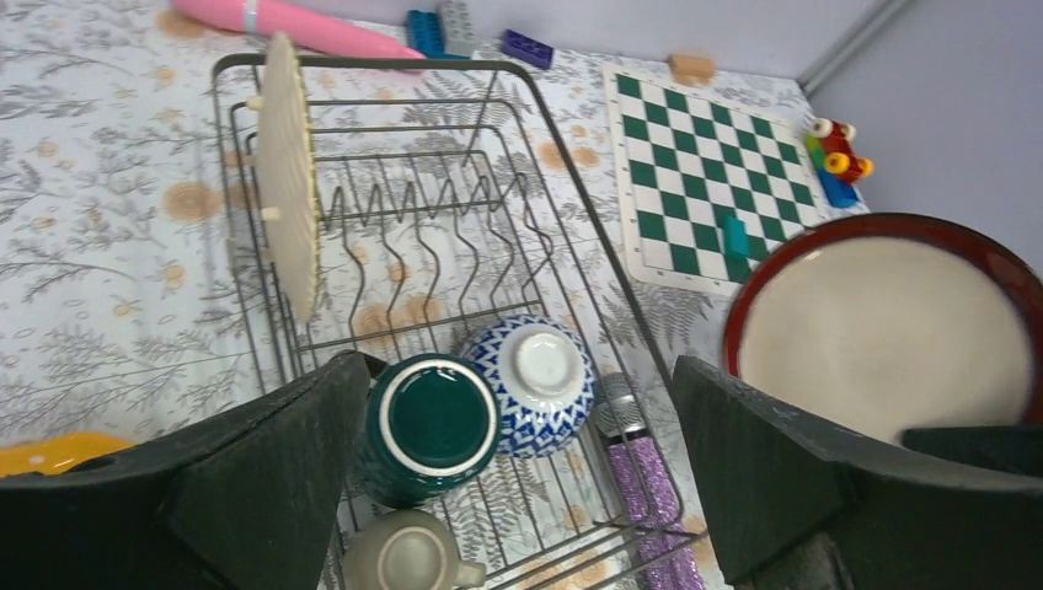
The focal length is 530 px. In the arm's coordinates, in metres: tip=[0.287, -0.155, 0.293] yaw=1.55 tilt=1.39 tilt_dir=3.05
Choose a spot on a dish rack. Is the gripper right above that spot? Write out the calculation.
Dish rack: at (465, 239)
Spot straight below the gripper: (409, 477)
Offset right in the picture ≈ 0.045 m
Offset up in the picture ≈ 0.240 m
Picture right, in the arm's axes = (cos(yaw), sin(yaw)) = (cos(1.55), sin(1.55)) = (0.021, 1.000)
Picture up, in the arm's axes = (-sin(yaw), cos(yaw)) = (-1.000, 0.021)
Move = offset right × picture right + offset up × picture up = 0.045 × (0.021, 1.000) + 0.240 × (-1.000, 0.021) = (-0.239, 0.050) m
Goal = tip + move = (0.287, -0.155) + (-0.239, 0.050) = (0.048, -0.105) m
Distance to move = √((-0.239)² + 0.050²) = 0.244 m
Lined up (within 0.02 m)? 0.244 ≥ 0.02, so no
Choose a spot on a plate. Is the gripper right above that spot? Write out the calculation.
Plate: at (884, 322)
Spot straight below the gripper: (409, 477)
Offset right in the picture ≈ 0.313 m
Offset up in the picture ≈ 0.113 m
Picture right, in the arm's axes = (cos(yaw), sin(yaw)) = (cos(1.55), sin(1.55)) = (0.021, 1.000)
Picture up, in the arm's axes = (-sin(yaw), cos(yaw)) = (-1.000, 0.021)
Move = offset right × picture right + offset up × picture up = 0.313 × (0.021, 1.000) + 0.113 × (-1.000, 0.021) = (-0.106, 0.315) m
Goal = tip + move = (0.287, -0.155) + (-0.106, 0.315) = (0.181, 0.160) m
Distance to move = √((-0.106)² + 0.315²) = 0.332 m
Lined up (within 0.02 m)? 0.332 ≥ 0.02, so no
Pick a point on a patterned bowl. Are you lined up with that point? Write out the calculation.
Patterned bowl: at (530, 357)
Spot straight below the gripper: (409, 477)
Offset right in the picture ≈ 0.082 m
Offset up in the picture ≈ 0.095 m
Picture right, in the arm's axes = (cos(yaw), sin(yaw)) = (cos(1.55), sin(1.55)) = (0.021, 1.000)
Picture up, in the arm's axes = (-sin(yaw), cos(yaw)) = (-1.000, 0.021)
Move = offset right × picture right + offset up × picture up = 0.082 × (0.021, 1.000) + 0.095 × (-1.000, 0.021) = (-0.093, 0.084) m
Goal = tip + move = (0.287, -0.155) + (-0.093, 0.084) = (0.194, -0.071) m
Distance to move = √((-0.093)² + 0.084²) = 0.125 m
Lined up (within 0.02 m)? 0.125 ≥ 0.02, so no
